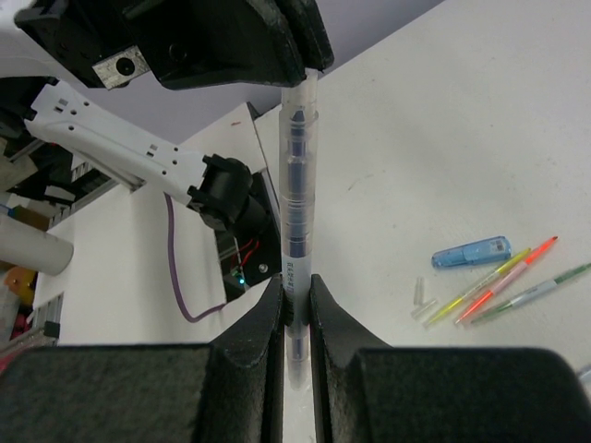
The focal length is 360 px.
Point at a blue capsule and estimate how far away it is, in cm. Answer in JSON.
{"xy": [471, 252], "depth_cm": 41.5}
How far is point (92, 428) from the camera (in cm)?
2.9
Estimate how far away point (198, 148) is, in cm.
74.6
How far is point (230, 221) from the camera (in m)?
0.50
